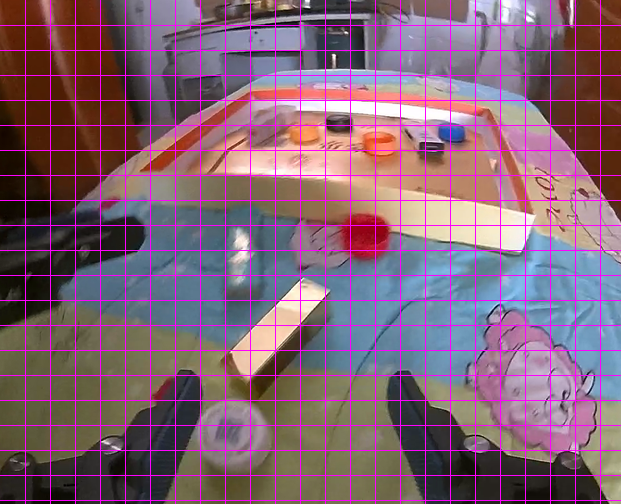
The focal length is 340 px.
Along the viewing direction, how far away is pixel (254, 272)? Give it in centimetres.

19.4 centimeters

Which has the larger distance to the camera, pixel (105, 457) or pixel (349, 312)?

pixel (349, 312)

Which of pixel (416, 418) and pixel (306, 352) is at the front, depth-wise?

pixel (416, 418)

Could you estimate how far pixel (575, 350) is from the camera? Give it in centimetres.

14.2 centimeters

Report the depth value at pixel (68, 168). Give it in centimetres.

29.9 centimeters

